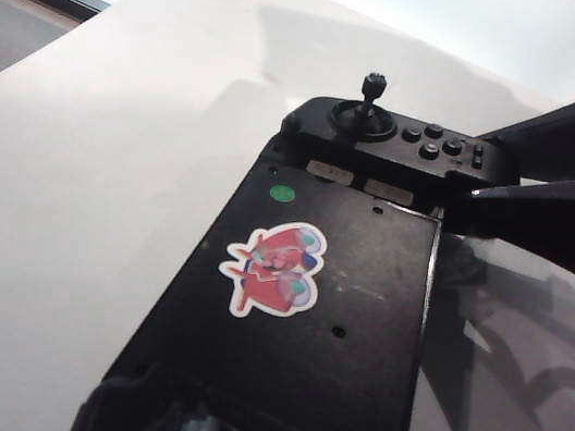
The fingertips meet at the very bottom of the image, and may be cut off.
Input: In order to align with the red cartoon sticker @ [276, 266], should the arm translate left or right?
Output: Right.
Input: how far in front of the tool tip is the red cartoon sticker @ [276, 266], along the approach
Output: 7 centimeters.
